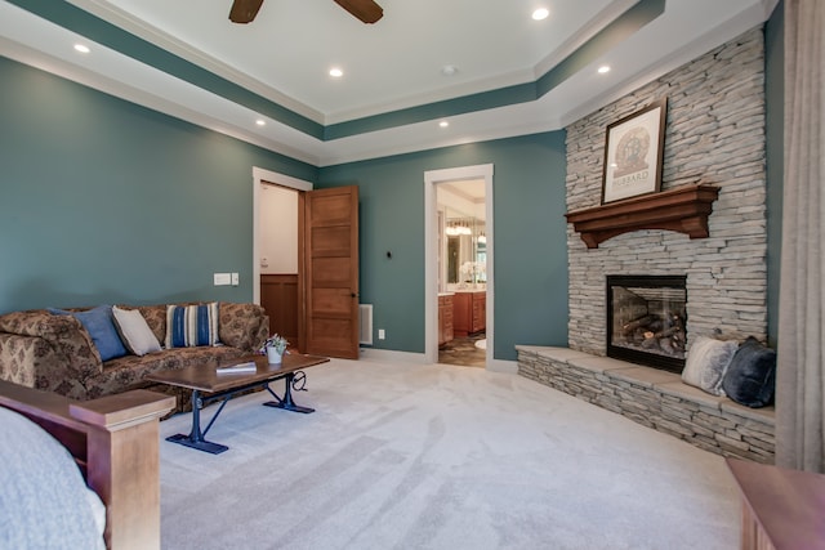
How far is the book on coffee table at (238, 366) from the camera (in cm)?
294.9
